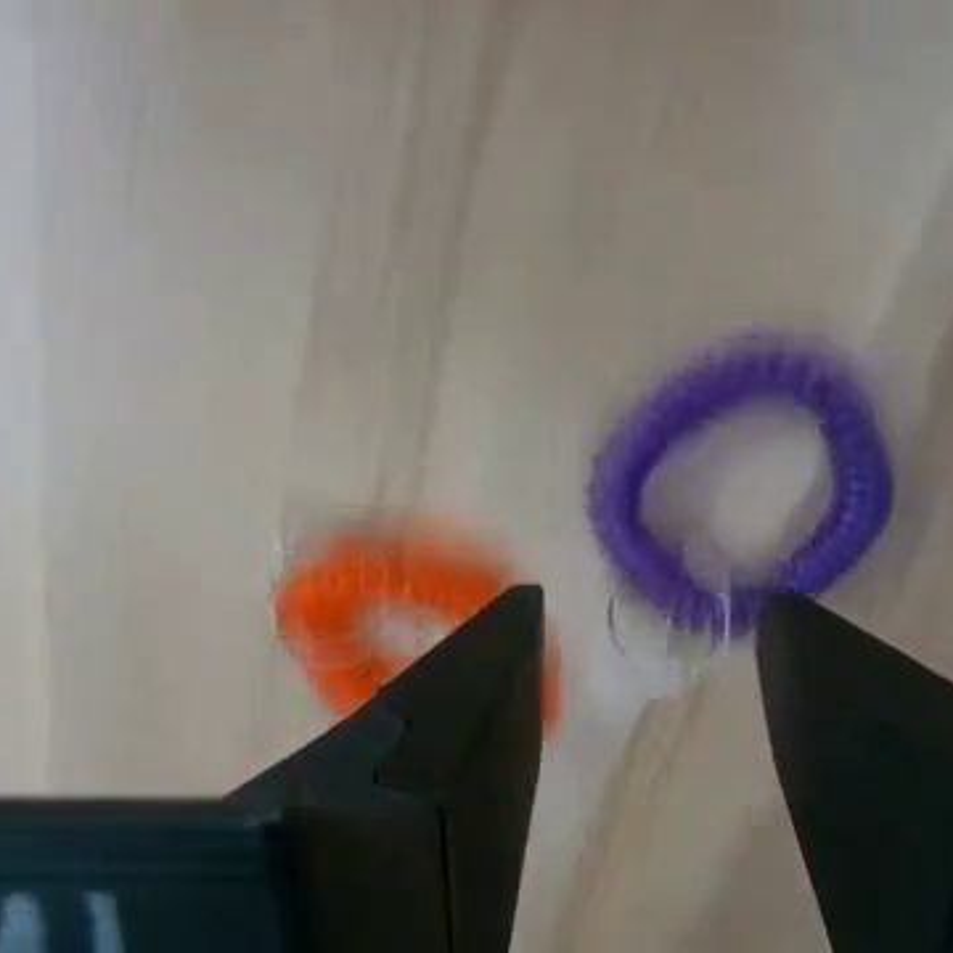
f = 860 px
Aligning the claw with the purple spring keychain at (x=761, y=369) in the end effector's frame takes 1.8 cm to the right and 2.5 cm up.
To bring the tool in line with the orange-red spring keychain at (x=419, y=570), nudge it left.
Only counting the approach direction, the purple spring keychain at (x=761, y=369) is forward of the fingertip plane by 4.1 cm.
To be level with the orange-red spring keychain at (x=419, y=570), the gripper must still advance 5.1 cm.
